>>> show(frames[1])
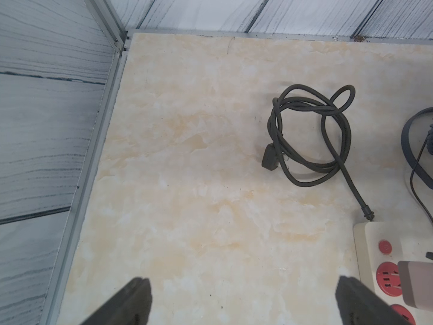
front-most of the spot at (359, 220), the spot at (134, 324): The spot at (134, 324).
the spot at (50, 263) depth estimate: 32.7 cm.
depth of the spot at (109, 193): 32.4 cm.
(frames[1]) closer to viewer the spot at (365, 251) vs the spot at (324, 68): The spot at (365, 251).
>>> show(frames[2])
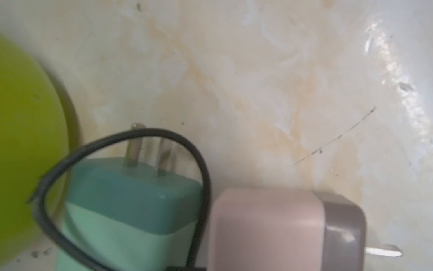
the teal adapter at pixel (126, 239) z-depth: 9.2 cm.
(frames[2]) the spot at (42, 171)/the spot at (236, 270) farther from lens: The spot at (42, 171).
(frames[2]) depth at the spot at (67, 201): 10.0 cm.
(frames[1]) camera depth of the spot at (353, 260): 25.7 cm.
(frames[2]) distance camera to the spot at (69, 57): 13.5 cm.
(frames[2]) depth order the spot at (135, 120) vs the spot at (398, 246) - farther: The spot at (135, 120).
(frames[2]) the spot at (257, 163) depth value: 10.3 cm.
